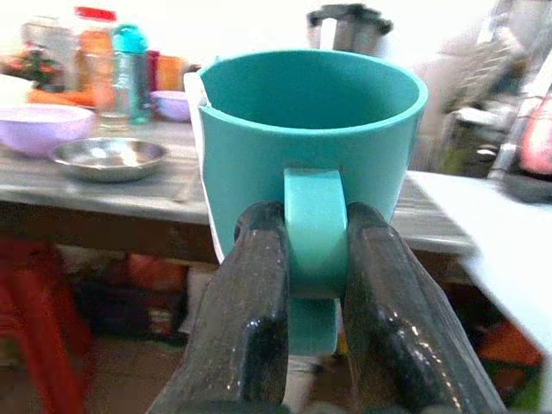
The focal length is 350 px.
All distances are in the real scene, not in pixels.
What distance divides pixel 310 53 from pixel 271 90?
0.02 m

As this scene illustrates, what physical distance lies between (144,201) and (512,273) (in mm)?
446

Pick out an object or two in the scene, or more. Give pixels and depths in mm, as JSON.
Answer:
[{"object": "mug", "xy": [310, 139], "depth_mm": 83}]

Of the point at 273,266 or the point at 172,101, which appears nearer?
the point at 273,266

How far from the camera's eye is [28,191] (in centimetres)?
44.3

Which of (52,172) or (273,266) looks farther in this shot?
(52,172)

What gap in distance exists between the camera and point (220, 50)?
1.05 metres

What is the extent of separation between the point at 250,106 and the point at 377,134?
7.7 centimetres

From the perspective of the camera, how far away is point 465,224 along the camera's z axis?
0.52 m

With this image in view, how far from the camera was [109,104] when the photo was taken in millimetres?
730

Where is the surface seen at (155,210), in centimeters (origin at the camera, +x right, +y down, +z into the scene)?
(-15.0, 0.9, 43.6)

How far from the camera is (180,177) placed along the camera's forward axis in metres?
0.54

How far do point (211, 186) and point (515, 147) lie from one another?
2.656 feet

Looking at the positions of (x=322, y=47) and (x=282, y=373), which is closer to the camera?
(x=282, y=373)

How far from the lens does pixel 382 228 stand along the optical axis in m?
0.08

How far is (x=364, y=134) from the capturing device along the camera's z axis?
0.277ft

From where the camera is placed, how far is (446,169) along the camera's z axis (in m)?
0.94

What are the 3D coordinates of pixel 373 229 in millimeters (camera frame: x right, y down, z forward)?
(21, 6, 74)
